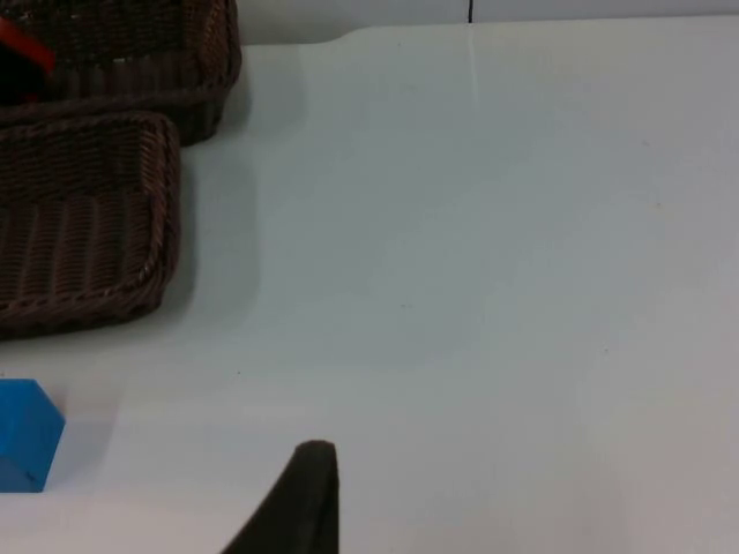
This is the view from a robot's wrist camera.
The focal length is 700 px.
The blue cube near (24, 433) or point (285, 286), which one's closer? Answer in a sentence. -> The blue cube near (24, 433) is in front.
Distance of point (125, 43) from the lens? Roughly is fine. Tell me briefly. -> Close to 68 cm.
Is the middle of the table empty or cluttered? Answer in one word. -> Empty
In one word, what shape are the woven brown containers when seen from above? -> Rectangular
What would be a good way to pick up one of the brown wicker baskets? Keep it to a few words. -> Grip it by the rim
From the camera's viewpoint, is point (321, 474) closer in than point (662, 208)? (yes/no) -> Yes
